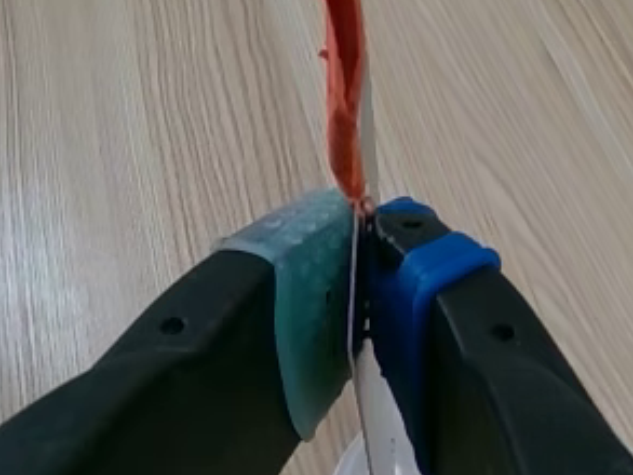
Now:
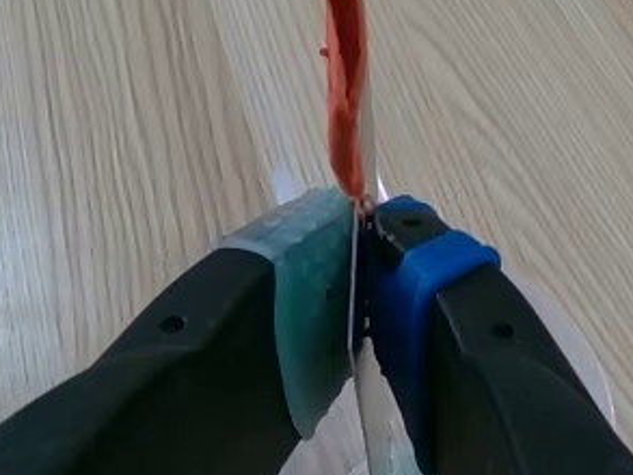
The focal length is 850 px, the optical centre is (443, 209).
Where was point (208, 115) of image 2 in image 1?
hidden
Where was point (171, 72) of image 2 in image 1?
[282, 195]
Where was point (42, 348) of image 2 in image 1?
hidden
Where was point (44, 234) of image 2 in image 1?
hidden
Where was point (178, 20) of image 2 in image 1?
[285, 148]
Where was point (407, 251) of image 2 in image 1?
on the gripper
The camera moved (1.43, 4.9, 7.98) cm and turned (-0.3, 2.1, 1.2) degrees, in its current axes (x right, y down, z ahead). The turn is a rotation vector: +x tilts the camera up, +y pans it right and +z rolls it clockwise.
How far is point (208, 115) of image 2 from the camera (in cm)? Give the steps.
Same point in image 1: hidden, so can't triangulate
Estimated depth ≈ 33.7 cm
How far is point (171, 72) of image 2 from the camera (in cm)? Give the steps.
Same point in image 1: (282, 195)
Lens distortion: small
Corrected for the turn = (282, 195) rotated by (0.3, -2.1, -1.2) degrees = (249, 194)
Parallax in y = 194 − 72 = 122 px
Pixels from centre = 194 − 209 = -15 px
Depth = (focal length × move down − pixels from centre × move ahead) / parallax = (850 × 4.9 − (-15) × 7.98) / 122 = (4165 − (-119.7)) / 122 = 4284.7 / 122 = 35.1 cm
